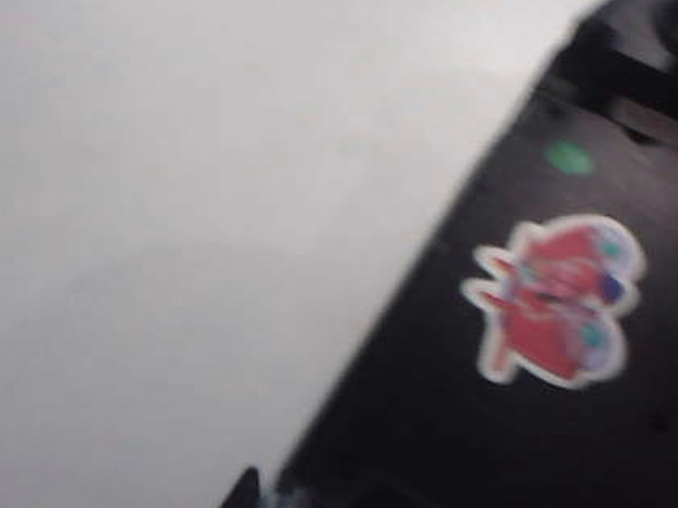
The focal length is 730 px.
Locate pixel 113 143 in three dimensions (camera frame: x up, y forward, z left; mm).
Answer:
(27, 176, 55)

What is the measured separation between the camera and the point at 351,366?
0.530 feet

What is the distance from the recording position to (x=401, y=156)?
19.9 centimetres

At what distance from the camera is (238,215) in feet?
0.577

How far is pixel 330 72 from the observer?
0.207 metres

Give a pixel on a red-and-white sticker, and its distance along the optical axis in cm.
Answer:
[558, 298], 16.3 cm

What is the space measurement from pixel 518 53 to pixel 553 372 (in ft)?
0.397

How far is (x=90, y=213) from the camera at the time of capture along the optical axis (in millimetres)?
166

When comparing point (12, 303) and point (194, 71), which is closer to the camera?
point (12, 303)

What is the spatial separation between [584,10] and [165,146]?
16.0 centimetres

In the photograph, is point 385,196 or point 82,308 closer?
point 82,308

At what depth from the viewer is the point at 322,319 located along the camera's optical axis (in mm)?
169

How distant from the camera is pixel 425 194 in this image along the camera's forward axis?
0.195 metres

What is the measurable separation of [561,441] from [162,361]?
0.082 metres

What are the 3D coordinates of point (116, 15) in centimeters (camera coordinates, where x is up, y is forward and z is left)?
(6.5, 19.5, 6.1)

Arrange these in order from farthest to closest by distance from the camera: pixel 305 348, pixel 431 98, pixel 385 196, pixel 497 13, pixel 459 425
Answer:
pixel 497 13
pixel 431 98
pixel 385 196
pixel 305 348
pixel 459 425

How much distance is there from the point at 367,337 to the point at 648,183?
0.081 m

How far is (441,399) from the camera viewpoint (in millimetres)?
145
